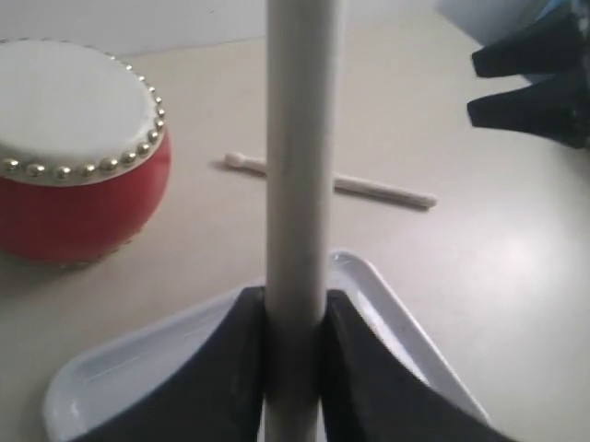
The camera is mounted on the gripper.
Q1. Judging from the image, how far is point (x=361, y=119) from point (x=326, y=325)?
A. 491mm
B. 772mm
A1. A

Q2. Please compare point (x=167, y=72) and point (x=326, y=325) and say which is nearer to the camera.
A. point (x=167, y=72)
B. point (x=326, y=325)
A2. B

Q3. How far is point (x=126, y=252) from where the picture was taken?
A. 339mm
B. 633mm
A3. A

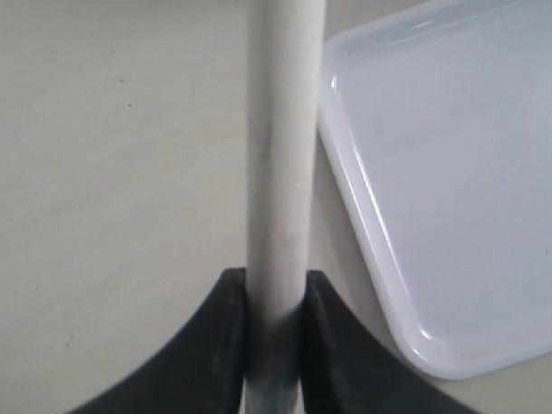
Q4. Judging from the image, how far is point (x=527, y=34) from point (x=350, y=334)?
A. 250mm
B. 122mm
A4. A

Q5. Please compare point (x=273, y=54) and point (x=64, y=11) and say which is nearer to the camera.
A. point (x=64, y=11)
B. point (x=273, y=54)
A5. B

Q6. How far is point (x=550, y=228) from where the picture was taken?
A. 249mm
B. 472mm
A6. A

